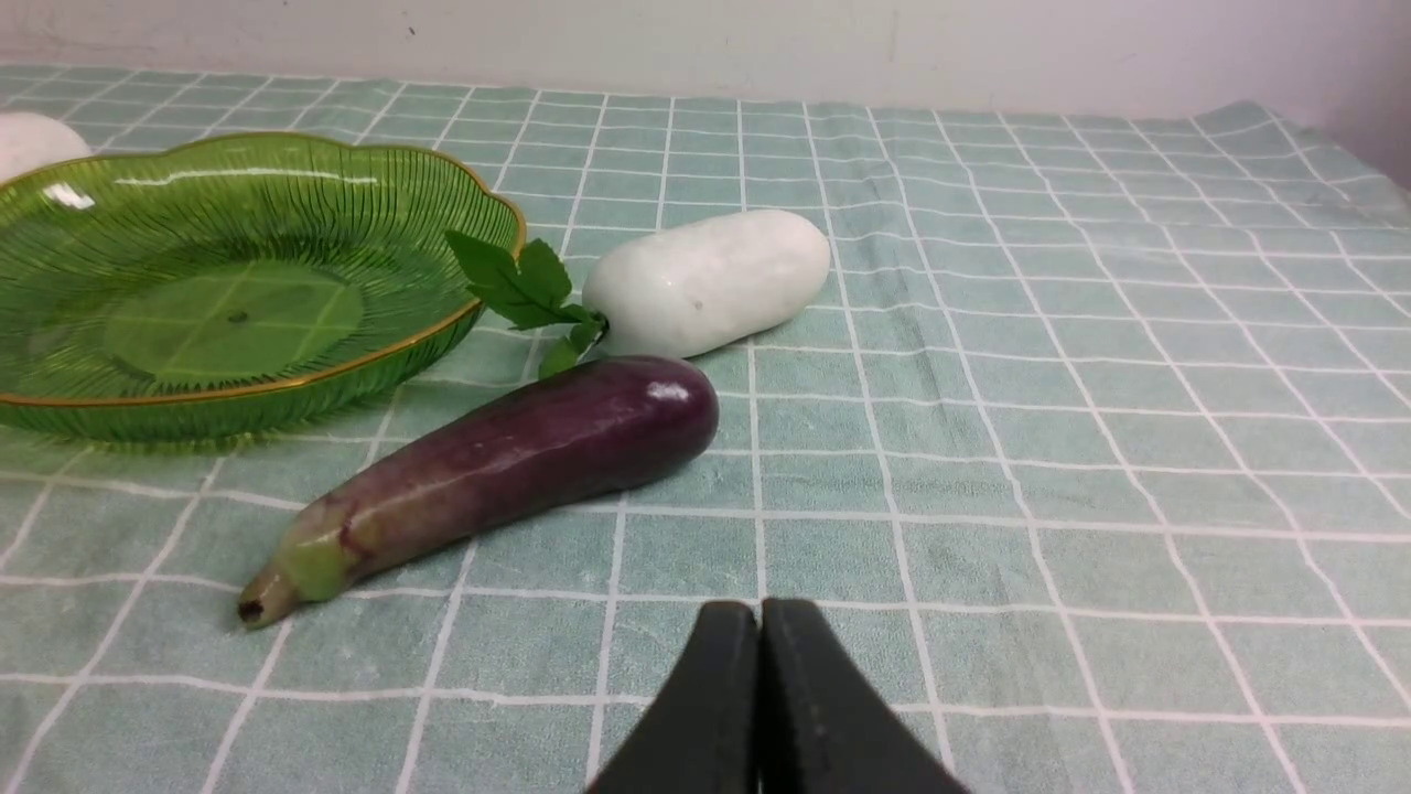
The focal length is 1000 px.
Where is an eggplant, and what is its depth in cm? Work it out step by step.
Location: (497, 462)
Edge pixels: (276, 550), (712, 388)
Span in the image = √((712 − 276)² + (550 − 388)²) = 465 px
Physical span ≈ 15.1 cm
Distance = focal length × physical span / span in the image = 1000 × 15.1 / 465 = 32.5 cm
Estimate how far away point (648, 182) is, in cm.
59.9
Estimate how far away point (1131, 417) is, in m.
0.415
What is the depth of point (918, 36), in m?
0.716
